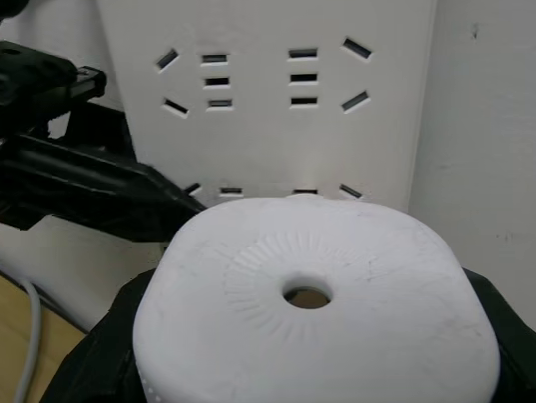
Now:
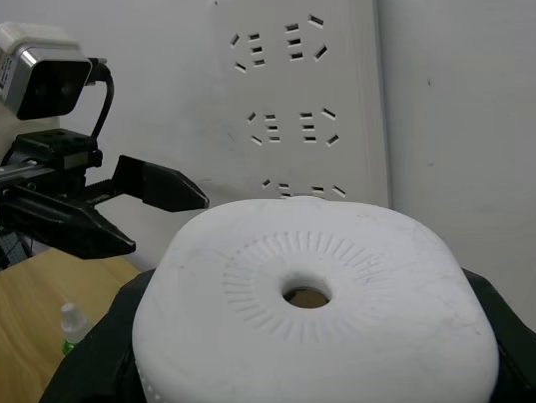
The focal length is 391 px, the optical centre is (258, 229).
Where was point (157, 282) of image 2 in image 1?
on the gripper
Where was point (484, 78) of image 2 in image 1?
out of view
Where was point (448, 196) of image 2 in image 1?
[470, 221]
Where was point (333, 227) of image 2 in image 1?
moved
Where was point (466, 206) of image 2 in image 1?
[494, 237]
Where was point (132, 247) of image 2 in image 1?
moved
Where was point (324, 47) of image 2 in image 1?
out of view
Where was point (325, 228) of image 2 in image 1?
moved
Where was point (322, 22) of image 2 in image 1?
out of view
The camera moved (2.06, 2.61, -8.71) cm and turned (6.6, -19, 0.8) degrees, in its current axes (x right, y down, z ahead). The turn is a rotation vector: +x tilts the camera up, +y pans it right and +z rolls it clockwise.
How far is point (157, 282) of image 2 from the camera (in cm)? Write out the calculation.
Same point in image 1: it moves with the camera, so can't triangulate
Estimated depth ≈ 7.0 cm
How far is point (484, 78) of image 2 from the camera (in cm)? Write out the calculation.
Same point in image 1: out of view, so can't triangulate
Estimated depth ≈ 15.6 cm
